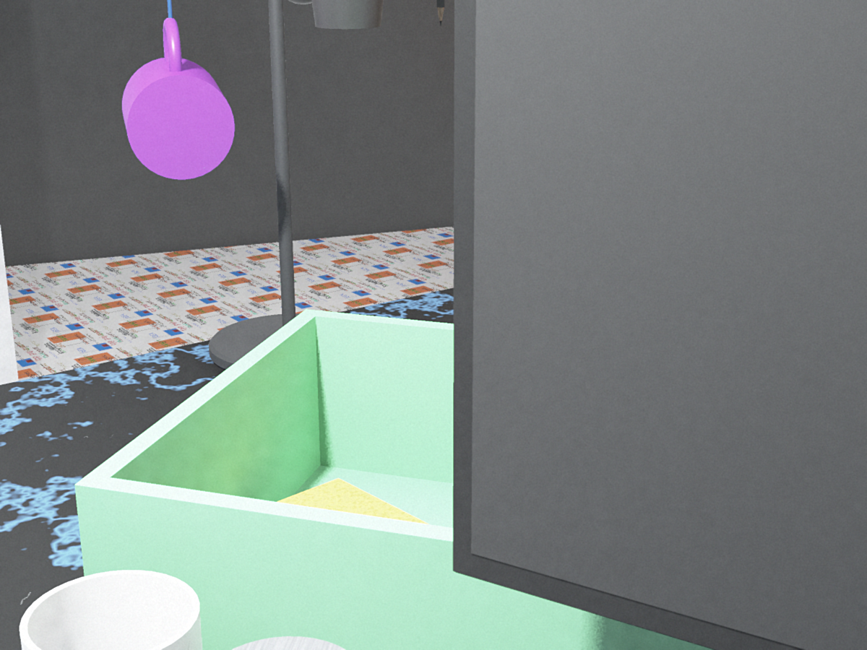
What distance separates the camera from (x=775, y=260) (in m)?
0.407

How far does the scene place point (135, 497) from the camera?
2.043 feet

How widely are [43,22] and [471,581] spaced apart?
10.581ft

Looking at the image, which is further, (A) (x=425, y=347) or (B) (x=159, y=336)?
(B) (x=159, y=336)

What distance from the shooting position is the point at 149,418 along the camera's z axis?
1.018 m

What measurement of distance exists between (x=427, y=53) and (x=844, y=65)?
3.558 m

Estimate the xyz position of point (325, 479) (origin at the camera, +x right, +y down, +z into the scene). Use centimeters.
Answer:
(-7.8, 11.2, 90.4)

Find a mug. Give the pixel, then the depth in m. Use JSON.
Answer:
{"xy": [176, 114], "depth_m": 0.963}

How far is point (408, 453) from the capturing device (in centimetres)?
90.0

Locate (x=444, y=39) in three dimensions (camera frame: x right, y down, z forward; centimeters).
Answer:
(3.5, -88.6, 385.6)

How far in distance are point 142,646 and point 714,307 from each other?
344 millimetres

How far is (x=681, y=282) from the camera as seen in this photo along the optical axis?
1.397ft

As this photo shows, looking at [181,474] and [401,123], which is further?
[401,123]

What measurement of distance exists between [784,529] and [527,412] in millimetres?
103

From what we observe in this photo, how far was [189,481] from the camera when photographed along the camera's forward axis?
0.726m

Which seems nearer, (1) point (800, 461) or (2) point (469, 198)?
(1) point (800, 461)

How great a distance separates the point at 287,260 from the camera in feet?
3.720

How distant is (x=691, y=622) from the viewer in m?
0.463
